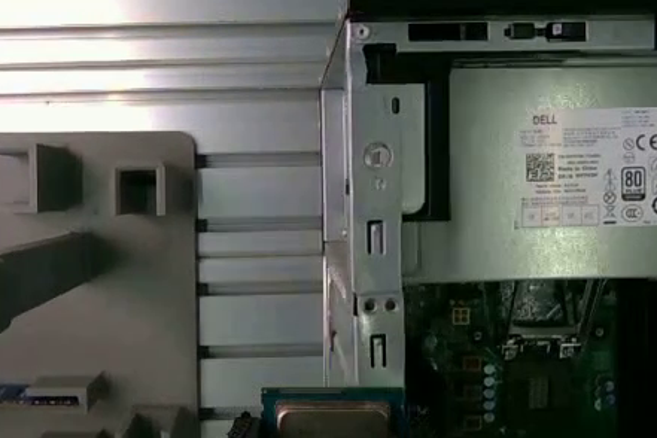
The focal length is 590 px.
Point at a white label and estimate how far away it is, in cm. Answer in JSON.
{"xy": [599, 166], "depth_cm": 21.0}
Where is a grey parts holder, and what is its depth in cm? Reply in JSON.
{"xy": [20, 265], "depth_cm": 25.5}
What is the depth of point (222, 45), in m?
0.361
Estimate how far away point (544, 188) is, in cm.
21.0
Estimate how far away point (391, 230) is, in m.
0.195
